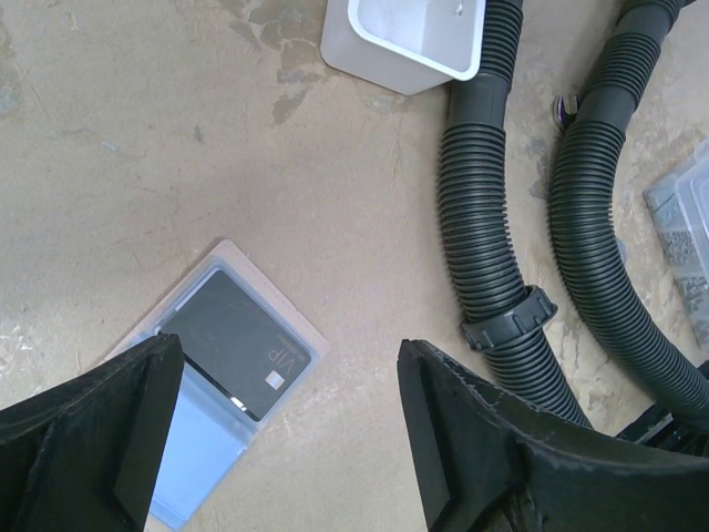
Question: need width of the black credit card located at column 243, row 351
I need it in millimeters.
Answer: 54 millimeters

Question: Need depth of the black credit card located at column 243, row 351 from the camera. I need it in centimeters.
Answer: 29.9 centimeters

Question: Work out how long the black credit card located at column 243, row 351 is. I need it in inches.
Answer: 3.4 inches

